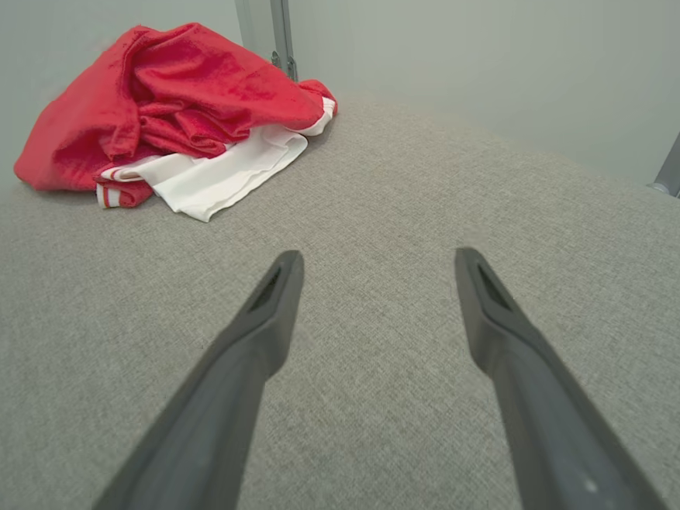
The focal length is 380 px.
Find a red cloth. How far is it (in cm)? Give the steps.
Pixel: (176, 92)
Edges: (144, 27), (178, 152)
Apparent size = √((178 − 144)² + (152 − 27)²) = 130 px
Real size ≈ 10.6 cm
Distance = focal length × real size / apparent size = 380 × 10.6 / 130 = 31.0 cm
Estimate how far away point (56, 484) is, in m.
0.152
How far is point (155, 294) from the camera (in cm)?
22.0
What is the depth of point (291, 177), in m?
0.308
